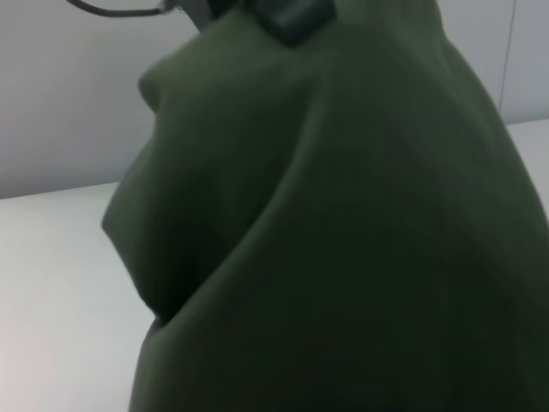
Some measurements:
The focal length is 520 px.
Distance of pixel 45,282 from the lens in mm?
413
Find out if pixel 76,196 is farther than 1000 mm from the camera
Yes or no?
no
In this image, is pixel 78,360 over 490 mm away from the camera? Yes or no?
no
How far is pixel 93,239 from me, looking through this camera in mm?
488
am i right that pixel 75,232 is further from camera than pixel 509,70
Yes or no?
no
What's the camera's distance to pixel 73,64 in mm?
594
